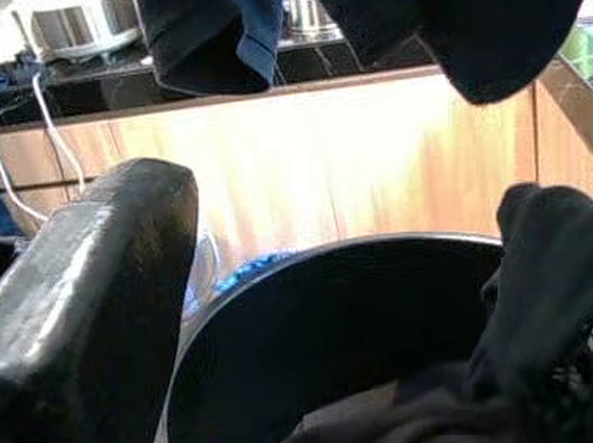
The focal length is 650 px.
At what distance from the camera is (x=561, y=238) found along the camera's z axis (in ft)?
0.967

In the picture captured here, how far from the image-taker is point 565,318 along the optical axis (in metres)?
0.281

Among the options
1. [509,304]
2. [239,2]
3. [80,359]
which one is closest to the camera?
[80,359]

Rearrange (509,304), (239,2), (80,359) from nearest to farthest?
(80,359) → (509,304) → (239,2)

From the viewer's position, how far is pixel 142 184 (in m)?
0.080

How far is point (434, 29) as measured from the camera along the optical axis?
0.286 metres

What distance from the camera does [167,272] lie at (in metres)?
0.082

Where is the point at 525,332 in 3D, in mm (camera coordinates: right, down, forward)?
(110, 53, 297)

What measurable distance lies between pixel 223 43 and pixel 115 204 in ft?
1.588

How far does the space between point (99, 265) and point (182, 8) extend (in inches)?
19.14

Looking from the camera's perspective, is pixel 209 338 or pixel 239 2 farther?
pixel 239 2

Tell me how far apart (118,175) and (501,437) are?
23.0 cm

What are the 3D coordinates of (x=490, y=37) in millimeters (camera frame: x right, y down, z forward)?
(90, -86, 285)

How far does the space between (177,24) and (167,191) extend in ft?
1.530

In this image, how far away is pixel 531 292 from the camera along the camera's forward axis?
0.300 m

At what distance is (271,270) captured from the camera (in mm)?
419

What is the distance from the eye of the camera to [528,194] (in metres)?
0.315

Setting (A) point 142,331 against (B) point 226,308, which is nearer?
(A) point 142,331

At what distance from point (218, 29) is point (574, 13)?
0.312m

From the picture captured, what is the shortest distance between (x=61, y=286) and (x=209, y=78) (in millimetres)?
494

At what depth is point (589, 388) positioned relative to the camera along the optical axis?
0.901 feet

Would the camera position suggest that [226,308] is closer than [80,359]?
No

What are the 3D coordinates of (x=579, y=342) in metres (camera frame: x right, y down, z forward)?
(0.128, 0.055, 0.278)
